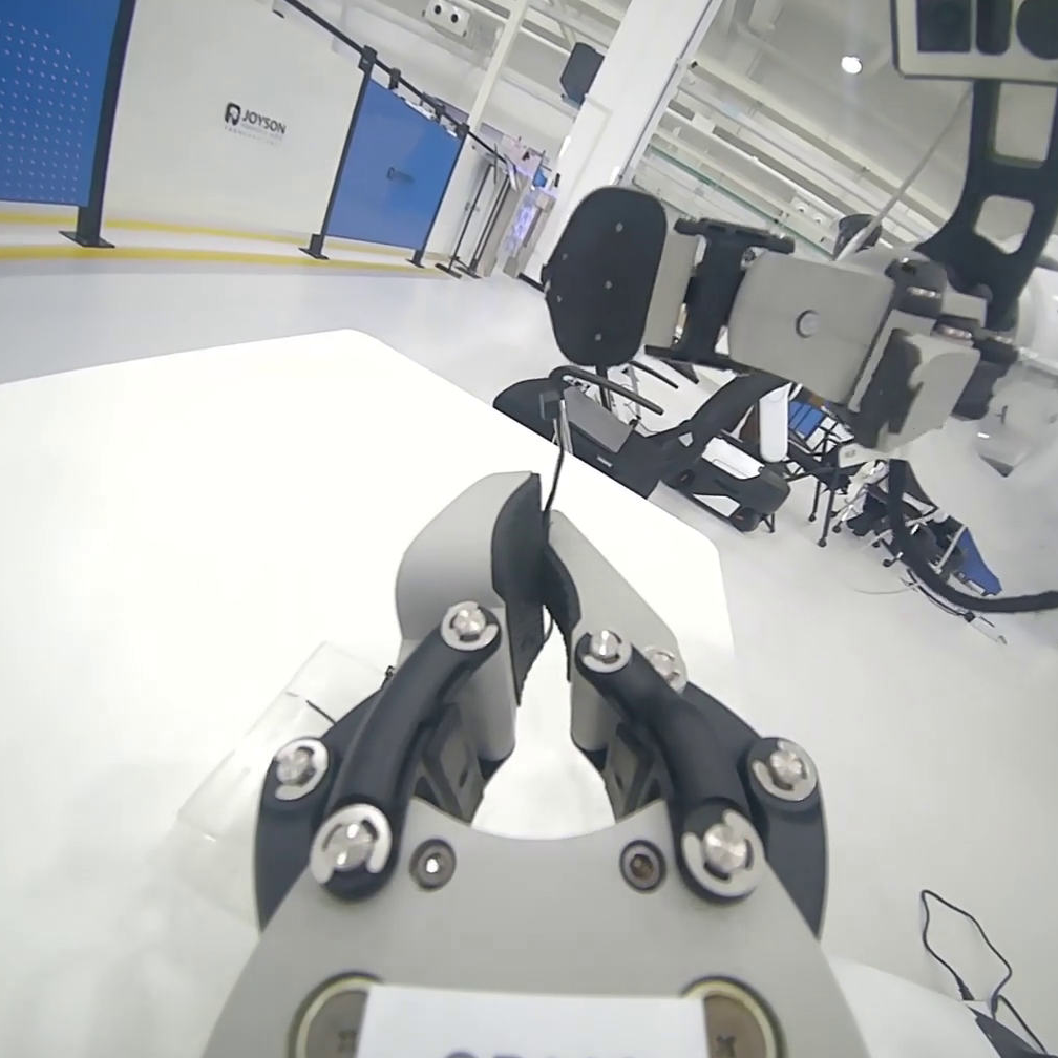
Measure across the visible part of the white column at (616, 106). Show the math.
Real span ~ 66.1 cm
Opposite edges: (588, 91), (654, 126)
Apparent span = sqrt((654 - 588)**2 + (126 - 91)**2) = 75 px
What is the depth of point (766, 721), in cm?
148.7
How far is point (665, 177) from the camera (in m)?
4.998
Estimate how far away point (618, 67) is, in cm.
418.5
